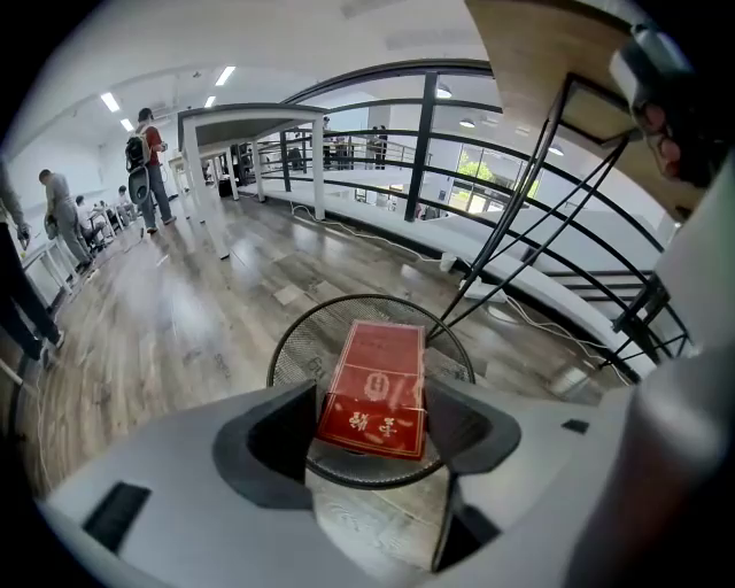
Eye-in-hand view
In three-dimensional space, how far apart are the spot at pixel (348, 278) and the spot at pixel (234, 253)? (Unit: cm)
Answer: 72.4 cm
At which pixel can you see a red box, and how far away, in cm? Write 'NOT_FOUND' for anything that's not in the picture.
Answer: (374, 389), 11.2 cm
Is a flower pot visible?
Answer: No
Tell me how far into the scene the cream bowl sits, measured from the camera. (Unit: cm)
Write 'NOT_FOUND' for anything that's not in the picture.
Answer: NOT_FOUND
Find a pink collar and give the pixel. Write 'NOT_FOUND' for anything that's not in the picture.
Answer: NOT_FOUND
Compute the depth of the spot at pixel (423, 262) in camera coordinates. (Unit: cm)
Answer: 88.7 cm
